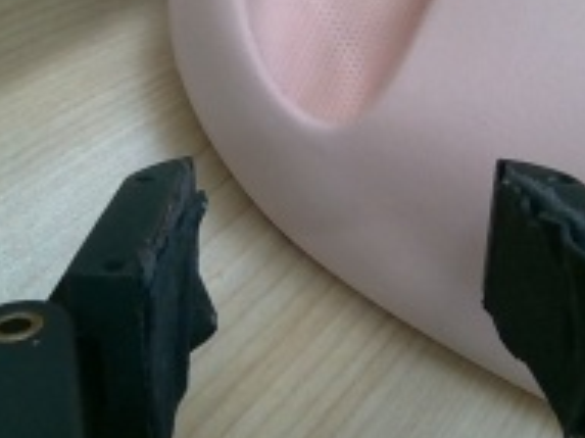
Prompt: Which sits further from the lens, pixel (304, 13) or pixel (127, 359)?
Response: pixel (304, 13)

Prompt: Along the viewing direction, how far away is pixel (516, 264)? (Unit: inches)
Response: roughly 3.7 inches

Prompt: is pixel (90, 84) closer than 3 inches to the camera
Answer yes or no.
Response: no

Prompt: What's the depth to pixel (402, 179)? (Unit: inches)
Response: roughly 5.5 inches

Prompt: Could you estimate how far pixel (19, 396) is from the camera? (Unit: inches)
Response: roughly 2.4 inches

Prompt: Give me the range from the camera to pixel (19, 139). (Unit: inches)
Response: roughly 6.2 inches

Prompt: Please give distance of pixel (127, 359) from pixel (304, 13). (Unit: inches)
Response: roughly 4.6 inches

